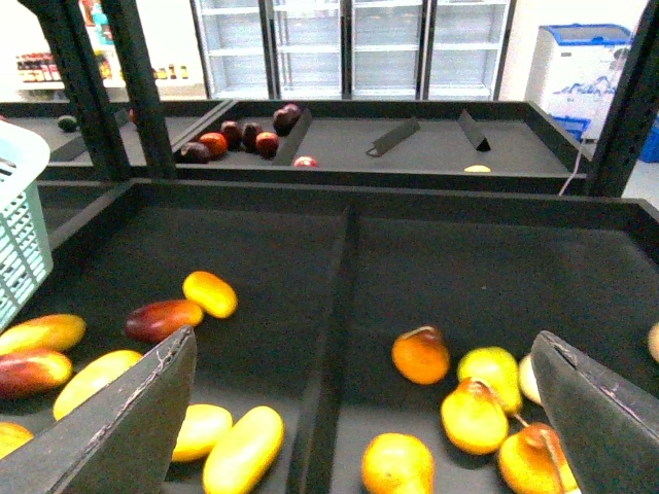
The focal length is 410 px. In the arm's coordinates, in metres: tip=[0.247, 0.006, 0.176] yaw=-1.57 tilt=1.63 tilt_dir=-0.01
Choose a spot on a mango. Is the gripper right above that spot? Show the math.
Mango: pixel (243, 449)
Going straight down, the gripper lands: below the picture
Offset right in the picture: about -0.114 m
Offset up in the picture: about 0.228 m
Picture right, in the arm's axes = (cos(yaw), sin(yaw)) = (cos(-1.57), sin(-1.57)) = (0.001, -1.000)
Picture up, in the arm's axes = (-sin(yaw), cos(yaw)) = (1.000, 0.001)
Move = offset right * picture right + offset up * picture up = -0.114 * (0.001, -1.000) + 0.228 * (1.000, 0.001) = (0.228, 0.114) m
Target = tip + move = (0.247, 0.006) + (0.228, 0.114) = (0.475, 0.120) m
Distance to move = sqrt(0.228^2 + 0.114^2) = 0.255 m
Lined up (within 0.02 m)? 0.255 >= 0.02, so no
